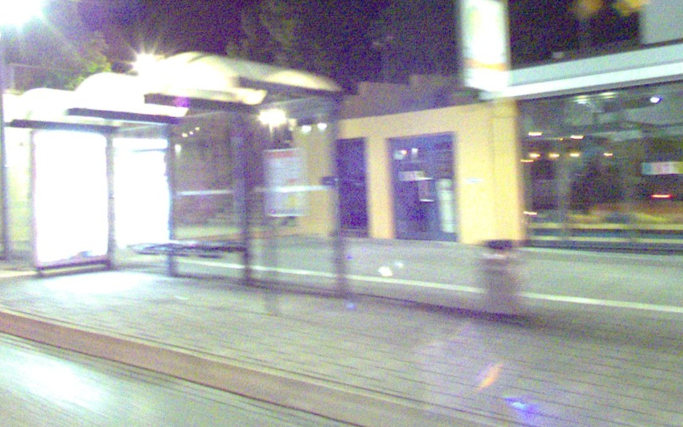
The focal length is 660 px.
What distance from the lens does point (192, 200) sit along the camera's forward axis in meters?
19.0

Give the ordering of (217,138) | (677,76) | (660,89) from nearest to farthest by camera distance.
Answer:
(677,76) → (660,89) → (217,138)

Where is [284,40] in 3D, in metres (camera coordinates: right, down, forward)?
(-2.27, -6.74, 26.08)

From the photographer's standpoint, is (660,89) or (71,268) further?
(660,89)

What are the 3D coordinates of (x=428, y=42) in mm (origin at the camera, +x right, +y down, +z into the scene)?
(2687, -5213, 21199)

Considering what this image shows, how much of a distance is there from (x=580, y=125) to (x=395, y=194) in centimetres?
399

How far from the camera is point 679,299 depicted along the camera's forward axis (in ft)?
26.8

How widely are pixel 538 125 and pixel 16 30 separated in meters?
21.6

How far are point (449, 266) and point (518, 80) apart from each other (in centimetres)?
393

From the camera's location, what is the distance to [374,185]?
15.1m

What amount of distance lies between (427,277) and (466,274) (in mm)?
652

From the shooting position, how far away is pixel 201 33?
56.0 metres

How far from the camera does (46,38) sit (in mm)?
25192

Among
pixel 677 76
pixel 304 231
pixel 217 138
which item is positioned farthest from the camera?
pixel 217 138

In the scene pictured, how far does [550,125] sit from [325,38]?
14.2m

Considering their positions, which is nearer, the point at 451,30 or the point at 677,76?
the point at 677,76

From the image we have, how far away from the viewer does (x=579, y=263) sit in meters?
10.9

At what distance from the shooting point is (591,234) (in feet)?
42.1

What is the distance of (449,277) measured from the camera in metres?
9.59

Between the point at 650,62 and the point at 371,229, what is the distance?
21.2ft

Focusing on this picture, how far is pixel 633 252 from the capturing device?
12136 millimetres

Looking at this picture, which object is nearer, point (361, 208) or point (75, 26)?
point (361, 208)

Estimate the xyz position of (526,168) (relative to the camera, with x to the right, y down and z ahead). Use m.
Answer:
(3.42, -0.86, 13.27)
